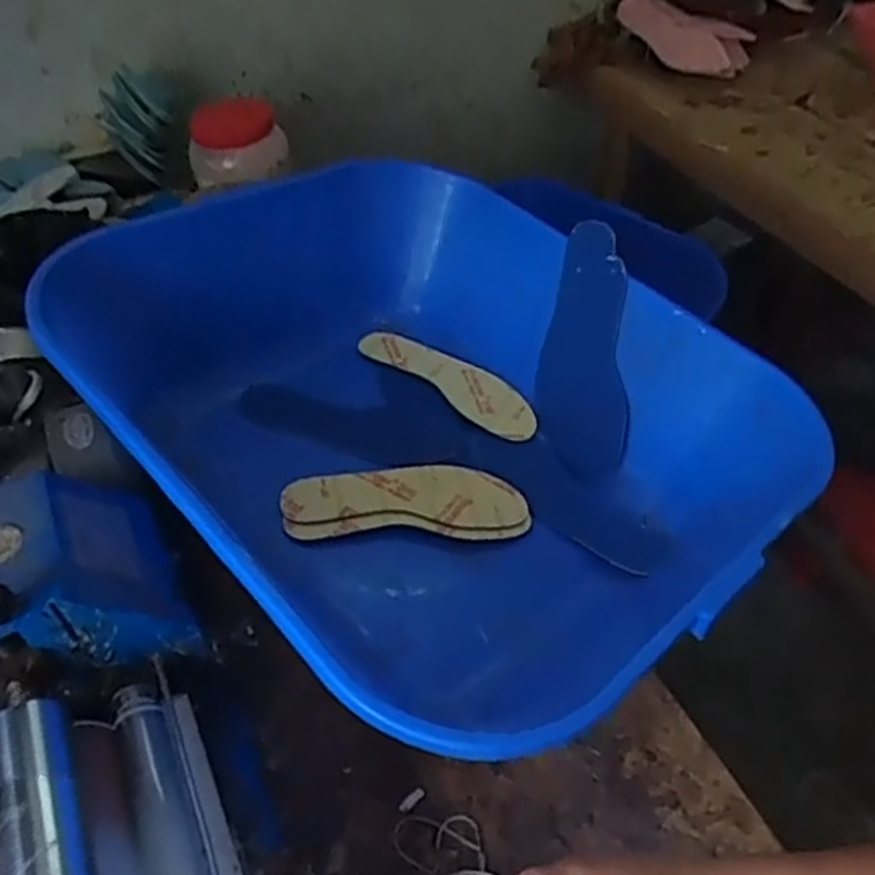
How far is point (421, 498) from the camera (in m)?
0.766
